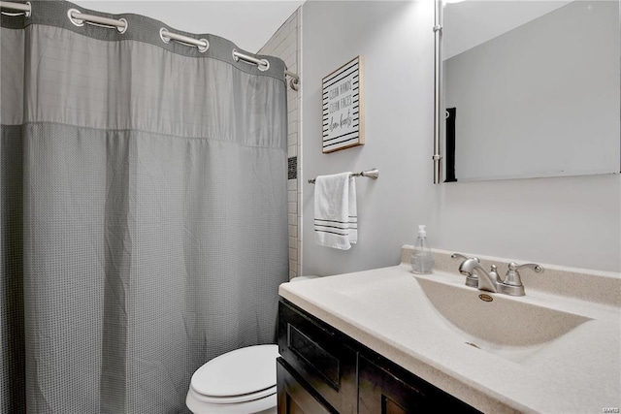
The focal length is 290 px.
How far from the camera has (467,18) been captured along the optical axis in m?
0.89

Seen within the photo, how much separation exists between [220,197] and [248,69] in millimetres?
724

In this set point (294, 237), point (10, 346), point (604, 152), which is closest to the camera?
point (604, 152)

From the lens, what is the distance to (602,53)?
634 millimetres

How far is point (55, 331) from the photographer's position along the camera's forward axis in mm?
1130

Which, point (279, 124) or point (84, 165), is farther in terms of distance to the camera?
point (279, 124)

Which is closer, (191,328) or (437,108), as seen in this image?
(437,108)

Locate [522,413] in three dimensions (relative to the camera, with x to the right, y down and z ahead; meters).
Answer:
(0.25, 0.24, 0.33)

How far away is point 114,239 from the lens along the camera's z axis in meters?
1.24

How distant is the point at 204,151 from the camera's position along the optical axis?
1.41 m

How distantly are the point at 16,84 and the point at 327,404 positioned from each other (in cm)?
161

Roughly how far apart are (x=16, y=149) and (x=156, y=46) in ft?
2.34

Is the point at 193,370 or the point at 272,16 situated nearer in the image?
the point at 193,370

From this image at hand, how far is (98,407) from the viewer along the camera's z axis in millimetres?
1212

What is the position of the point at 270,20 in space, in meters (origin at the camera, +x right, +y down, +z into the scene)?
(-0.26, -1.22, 1.88)

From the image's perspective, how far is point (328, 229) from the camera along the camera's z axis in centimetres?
132

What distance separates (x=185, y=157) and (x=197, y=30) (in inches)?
47.2

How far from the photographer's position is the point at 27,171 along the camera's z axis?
110 centimetres

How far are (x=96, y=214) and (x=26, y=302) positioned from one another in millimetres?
401

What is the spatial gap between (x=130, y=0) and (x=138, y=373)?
77.6 inches

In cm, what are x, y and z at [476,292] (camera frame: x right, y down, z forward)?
(44, 23, 76)

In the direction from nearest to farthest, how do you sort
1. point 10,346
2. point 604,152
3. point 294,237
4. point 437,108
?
point 604,152 < point 437,108 < point 10,346 < point 294,237

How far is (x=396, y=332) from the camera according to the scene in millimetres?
537
